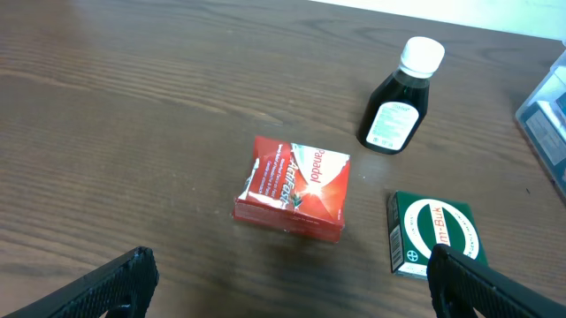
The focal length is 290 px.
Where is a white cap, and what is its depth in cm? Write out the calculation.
Location: (423, 52)
Edges: (412, 75), (430, 39)
Span in pixels = √((430 − 412)² + (75 − 39)²) = 40 px
Real span ≈ 3.3 cm
Depth = focal length × real span ÷ span in pixels = 290 × 3.3 ÷ 40 = 23.9 cm
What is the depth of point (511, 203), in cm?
27.3
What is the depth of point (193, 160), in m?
0.271
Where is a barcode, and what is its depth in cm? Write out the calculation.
Location: (395, 233)
Edges: (394, 228), (397, 266)
Span in pixels = √((397 − 394)² + (266 − 228)²) = 38 px
Real span ≈ 2.8 cm
Depth = focal length × real span ÷ span in pixels = 290 × 2.8 ÷ 38 = 21.4 cm
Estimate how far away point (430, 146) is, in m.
0.314
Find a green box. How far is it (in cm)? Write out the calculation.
Location: (429, 221)
Edges: (389, 236), (476, 230)
Span in pixels = √((476 − 389)² + (236 − 230)²) = 87 px
Real span ≈ 6.4 cm
Depth = focal length × real span ÷ span in pixels = 290 × 6.4 ÷ 87 = 21.3 cm
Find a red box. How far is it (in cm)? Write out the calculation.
Location: (292, 199)
Edges: (250, 177), (344, 199)
Span in pixels = √((344 − 250)² + (199 − 177)²) = 97 px
Real span ≈ 7.5 cm
Depth = focal length × real span ÷ span in pixels = 290 × 7.5 ÷ 97 = 22.4 cm
